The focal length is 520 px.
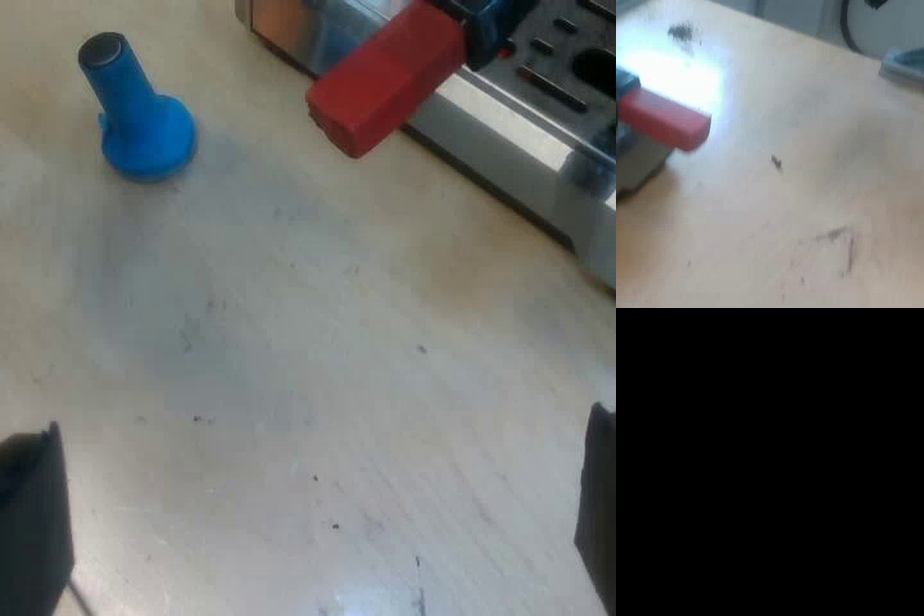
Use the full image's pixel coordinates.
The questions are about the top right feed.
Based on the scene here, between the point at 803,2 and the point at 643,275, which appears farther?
the point at 803,2

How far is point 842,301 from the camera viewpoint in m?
0.38

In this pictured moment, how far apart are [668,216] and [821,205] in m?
0.13

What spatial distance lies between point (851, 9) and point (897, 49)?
86.9 cm

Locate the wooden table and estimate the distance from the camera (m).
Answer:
[830,151], 0.512 m

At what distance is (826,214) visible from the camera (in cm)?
44.5

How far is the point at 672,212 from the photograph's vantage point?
42.0 cm

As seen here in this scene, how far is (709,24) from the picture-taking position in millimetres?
672

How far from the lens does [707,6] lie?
2.331 ft

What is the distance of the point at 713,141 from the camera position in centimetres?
49.6

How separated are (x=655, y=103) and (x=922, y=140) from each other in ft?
1.14

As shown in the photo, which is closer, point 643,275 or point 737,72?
point 643,275

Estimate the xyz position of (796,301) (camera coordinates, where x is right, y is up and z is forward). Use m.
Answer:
(0.019, -0.106, 0.375)

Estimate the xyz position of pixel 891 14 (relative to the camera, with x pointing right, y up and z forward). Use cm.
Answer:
(32.8, 38.0, 141.6)

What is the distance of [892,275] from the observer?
0.41m

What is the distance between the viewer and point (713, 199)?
17.24 inches

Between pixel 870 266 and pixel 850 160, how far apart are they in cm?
12.6

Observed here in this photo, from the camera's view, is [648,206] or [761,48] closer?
[648,206]
